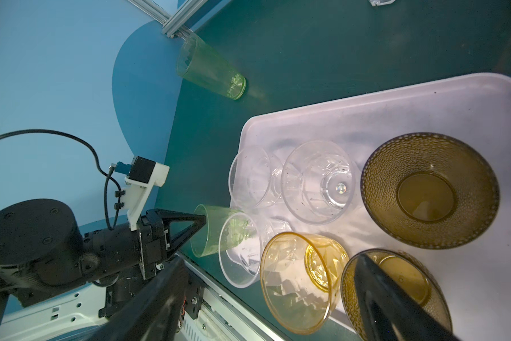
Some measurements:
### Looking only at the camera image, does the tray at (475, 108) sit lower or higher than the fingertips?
higher

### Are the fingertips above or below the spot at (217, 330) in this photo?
above

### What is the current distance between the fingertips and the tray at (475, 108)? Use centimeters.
26.0

